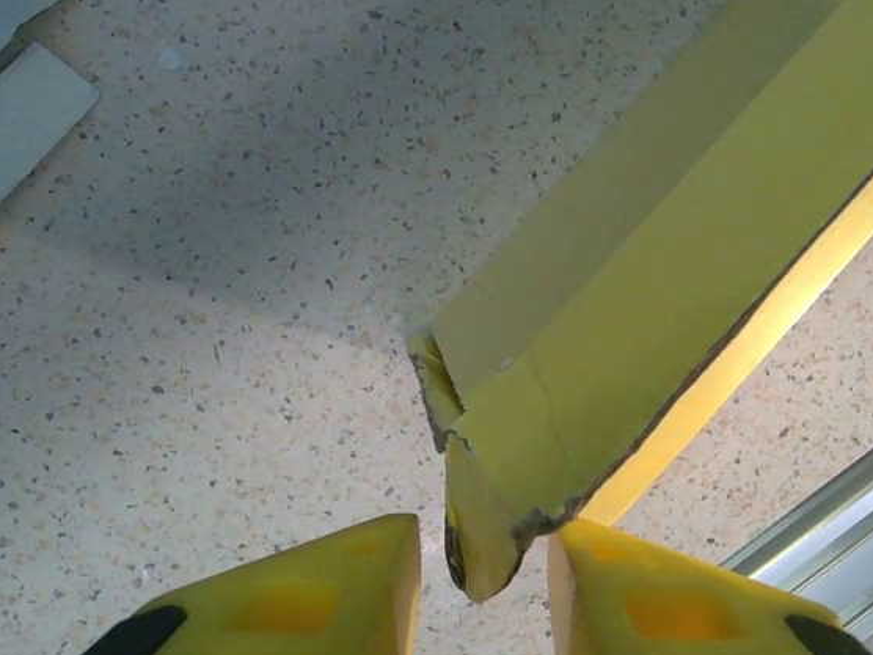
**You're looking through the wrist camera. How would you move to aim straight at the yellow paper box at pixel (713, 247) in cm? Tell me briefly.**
It needs 3.2 centimetres to the right and 4.3 centimetres up.

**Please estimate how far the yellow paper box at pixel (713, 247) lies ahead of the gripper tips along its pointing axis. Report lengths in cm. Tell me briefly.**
1.5 centimetres along the approach axis.

